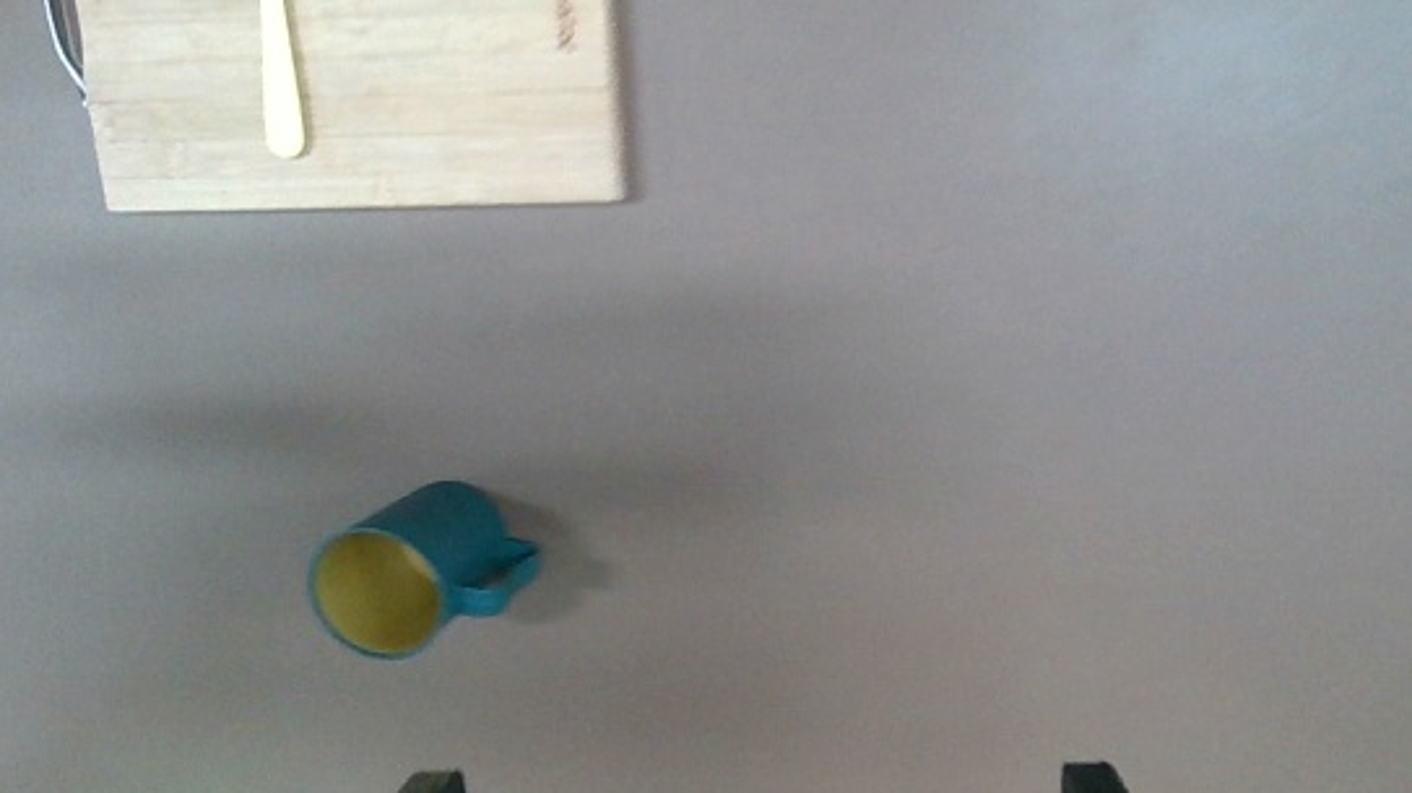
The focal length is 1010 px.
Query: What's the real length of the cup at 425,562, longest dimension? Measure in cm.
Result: About 11.8 centimeters, I think.
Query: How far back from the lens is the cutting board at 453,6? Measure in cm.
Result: Close to 57.5 centimeters.
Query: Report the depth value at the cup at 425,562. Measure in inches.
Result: Approximately 22.1 inches.
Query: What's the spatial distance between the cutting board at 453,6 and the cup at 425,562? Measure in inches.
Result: Looks like 12.5 inches.
